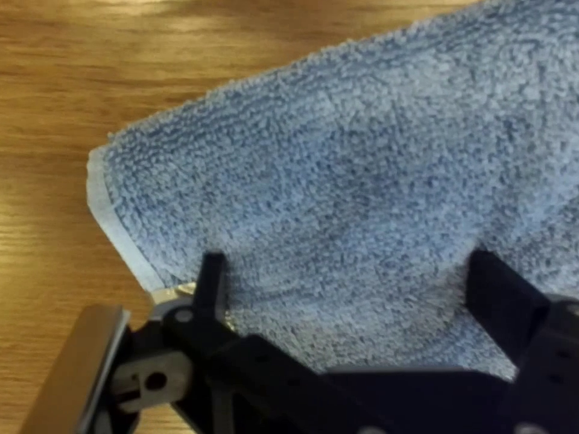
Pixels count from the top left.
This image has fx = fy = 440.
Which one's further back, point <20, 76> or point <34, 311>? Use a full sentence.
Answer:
Of point <20, 76> and point <34, 311>, the one sitting further away is point <34, 311>.
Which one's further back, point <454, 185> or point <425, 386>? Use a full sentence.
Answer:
Of point <454, 185> and point <425, 386>, the one sitting further away is point <454, 185>.
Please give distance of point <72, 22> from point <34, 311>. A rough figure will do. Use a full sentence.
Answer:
The distance of point <72, 22> from point <34, 311> is about 12 centimetres.
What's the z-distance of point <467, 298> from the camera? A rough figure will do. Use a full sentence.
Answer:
The distance from the camera to point <467, 298> is 17 centimetres.
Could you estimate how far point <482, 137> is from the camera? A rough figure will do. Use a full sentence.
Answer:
The depth at point <482, 137> is 15 centimetres.
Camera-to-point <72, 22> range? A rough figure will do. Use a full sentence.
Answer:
Point <72, 22> is at a depth of 15 centimetres.
